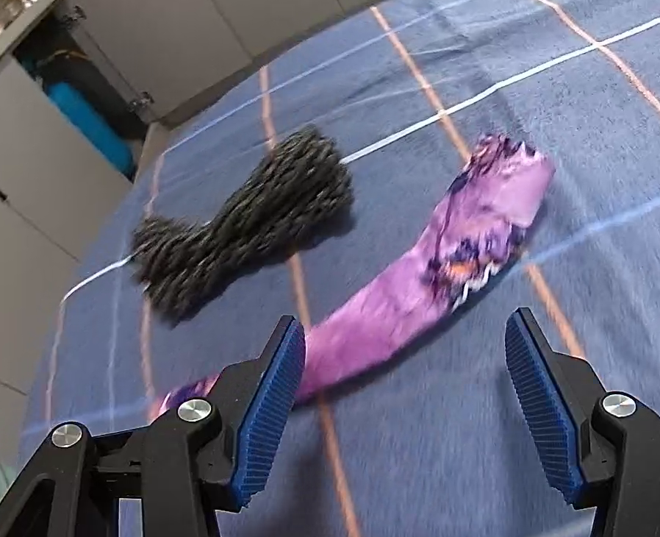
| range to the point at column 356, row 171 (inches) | 9.0 |
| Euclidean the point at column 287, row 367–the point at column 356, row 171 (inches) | 5.4 |
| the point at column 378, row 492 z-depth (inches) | 5.9 |
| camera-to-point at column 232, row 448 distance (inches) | 3.1 |
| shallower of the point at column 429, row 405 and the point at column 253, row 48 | point at column 429, row 405 |
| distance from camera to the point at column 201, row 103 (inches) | 67.1 |
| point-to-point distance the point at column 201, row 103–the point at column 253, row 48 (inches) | 12.5 |
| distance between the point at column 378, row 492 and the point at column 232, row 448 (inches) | 3.6 |
